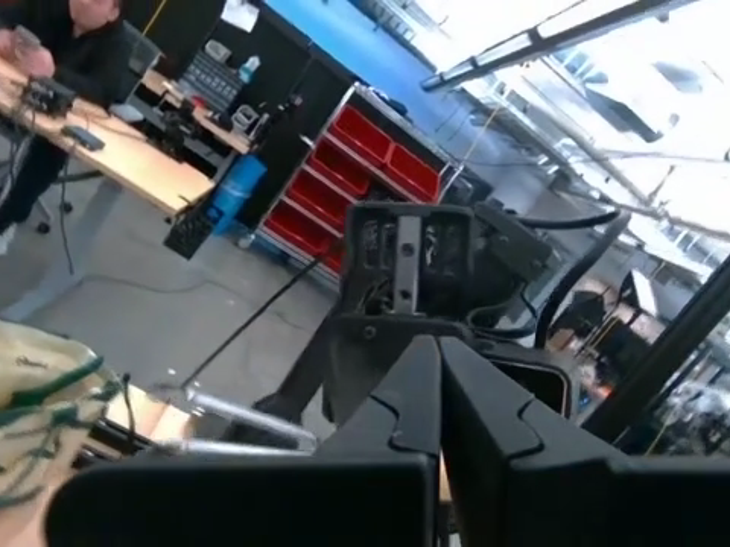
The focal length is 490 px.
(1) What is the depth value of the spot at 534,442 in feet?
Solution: 0.2 feet
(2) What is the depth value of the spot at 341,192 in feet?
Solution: 14.8 feet
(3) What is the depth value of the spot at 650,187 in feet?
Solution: 14.6 feet
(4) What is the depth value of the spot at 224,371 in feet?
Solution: 8.9 feet
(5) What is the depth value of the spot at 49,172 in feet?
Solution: 7.5 feet
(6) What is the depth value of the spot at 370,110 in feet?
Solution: 15.0 feet
